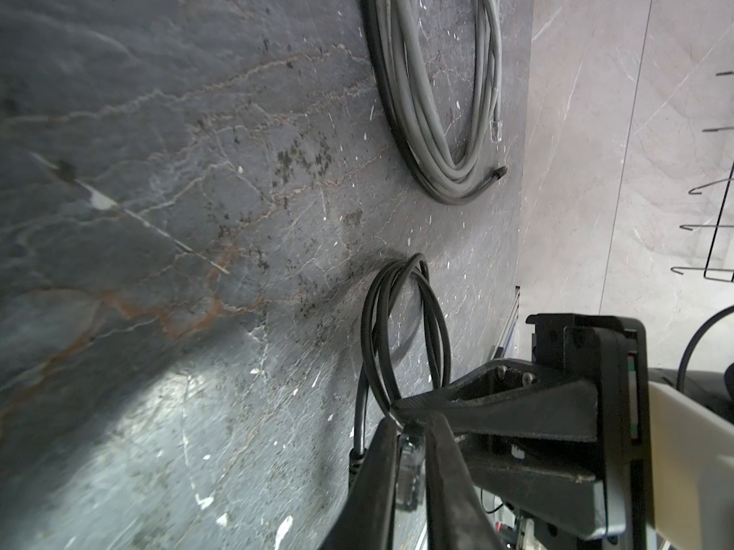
[request] fingers to the plug at [410, 458] how far
[reply] 1.6 centimeters
